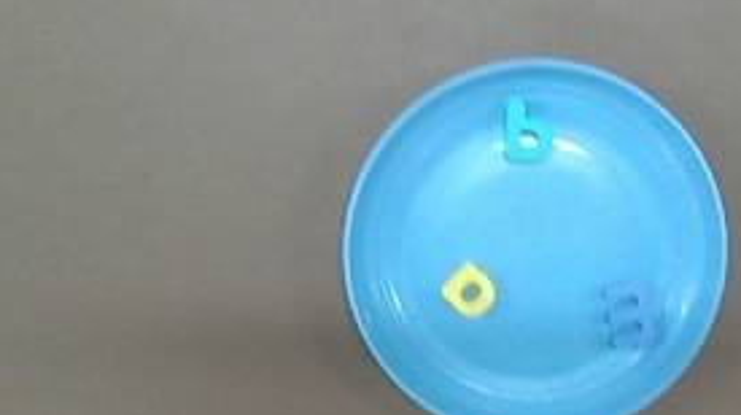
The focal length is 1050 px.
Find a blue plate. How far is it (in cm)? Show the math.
Position in the image: (534, 254)
Edges: (343, 250), (726, 250)
Span in the image = 726 - 343 = 383 px
Actual span ~ 19.6 cm
Distance from the camera = focal length * actual span / span in the image = 1050 * 19.6 / 383 = 53.7 cm
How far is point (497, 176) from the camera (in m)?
0.545
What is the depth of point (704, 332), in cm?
53.9
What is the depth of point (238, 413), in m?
0.576
